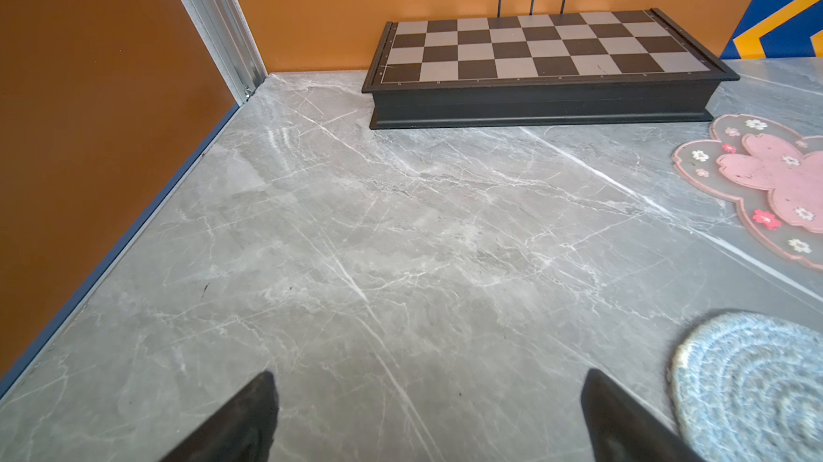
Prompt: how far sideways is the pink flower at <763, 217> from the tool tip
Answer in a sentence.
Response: Lining my fingers up with the pink flower at <763, 217> takes a sideways move of 8.9 inches right.

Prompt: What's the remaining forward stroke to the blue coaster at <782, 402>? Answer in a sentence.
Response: The forward offset of the blue coaster at <782, 402> from the gripper's fingertips along the gripper's pointing direction is 1.2 inches.

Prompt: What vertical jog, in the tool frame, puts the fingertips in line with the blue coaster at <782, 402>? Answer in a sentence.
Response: The gripper's vertical error to the blue coaster at <782, 402>, expressed in its own frame, is 2.1 inches down.

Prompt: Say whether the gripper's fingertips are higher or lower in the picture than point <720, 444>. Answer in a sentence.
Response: The gripper's fingertips are higher in the picture.

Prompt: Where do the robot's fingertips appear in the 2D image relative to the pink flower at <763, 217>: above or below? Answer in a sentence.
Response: The robot's fingertips appear below the pink flower at <763, 217> in the 2D image.

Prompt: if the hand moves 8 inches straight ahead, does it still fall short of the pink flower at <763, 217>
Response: nope

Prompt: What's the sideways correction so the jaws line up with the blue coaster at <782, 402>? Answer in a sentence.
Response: To be in line with the blue coaster at <782, 402>, the fingertips should slide 6.5 inches right.

